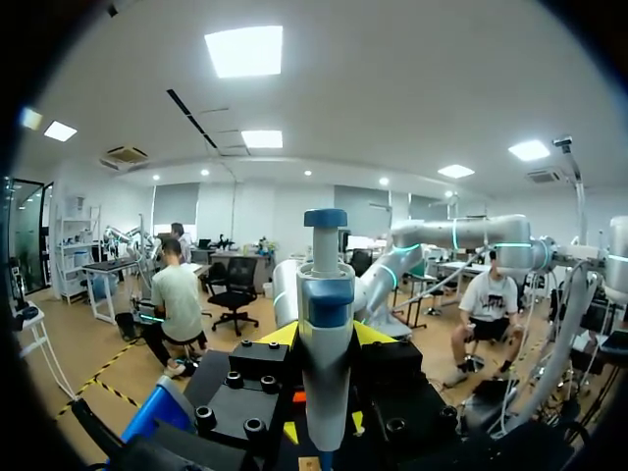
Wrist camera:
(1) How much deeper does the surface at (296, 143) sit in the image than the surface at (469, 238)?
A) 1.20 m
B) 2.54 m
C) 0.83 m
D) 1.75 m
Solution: B) 2.54 m
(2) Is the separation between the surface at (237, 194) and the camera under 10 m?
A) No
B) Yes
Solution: B) Yes
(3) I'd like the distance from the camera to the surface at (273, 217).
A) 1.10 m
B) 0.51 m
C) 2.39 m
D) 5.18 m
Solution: D) 5.18 m
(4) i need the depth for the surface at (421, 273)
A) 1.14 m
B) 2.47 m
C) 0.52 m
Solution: B) 2.47 m
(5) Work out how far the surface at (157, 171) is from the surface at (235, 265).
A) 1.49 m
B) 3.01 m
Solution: B) 3.01 m
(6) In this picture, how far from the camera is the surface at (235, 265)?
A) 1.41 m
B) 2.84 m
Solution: B) 2.84 m
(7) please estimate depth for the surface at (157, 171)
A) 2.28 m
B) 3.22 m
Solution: B) 3.22 m
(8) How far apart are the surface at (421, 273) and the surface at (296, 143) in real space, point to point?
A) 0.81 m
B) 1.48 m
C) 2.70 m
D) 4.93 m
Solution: C) 2.70 m
